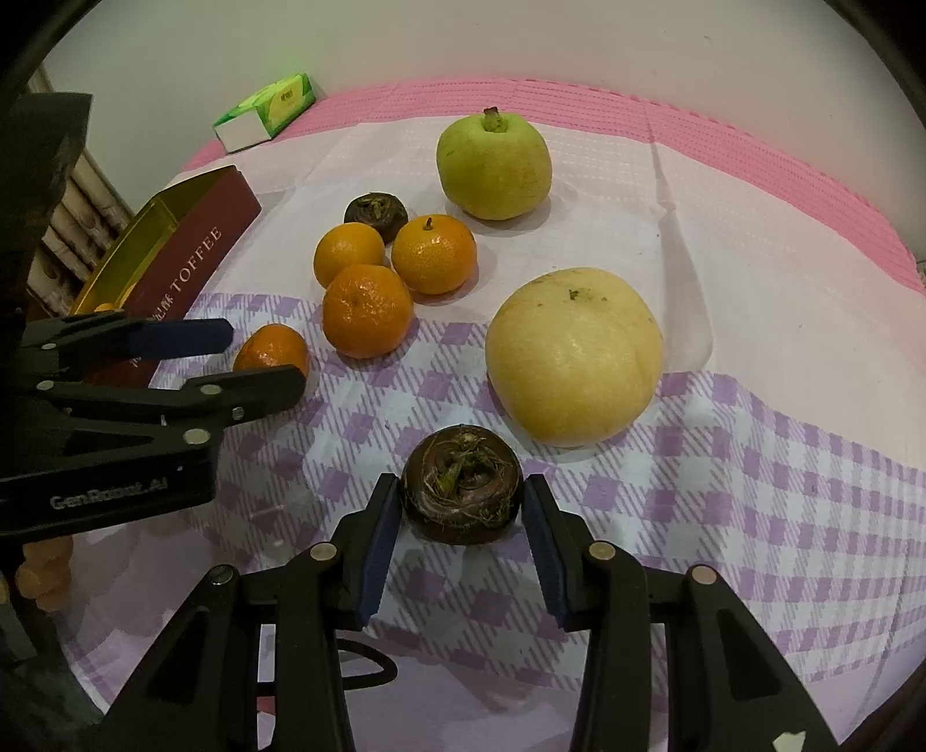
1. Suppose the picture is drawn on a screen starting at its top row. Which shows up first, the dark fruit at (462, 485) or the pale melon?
the pale melon
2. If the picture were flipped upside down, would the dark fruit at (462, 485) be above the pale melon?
yes
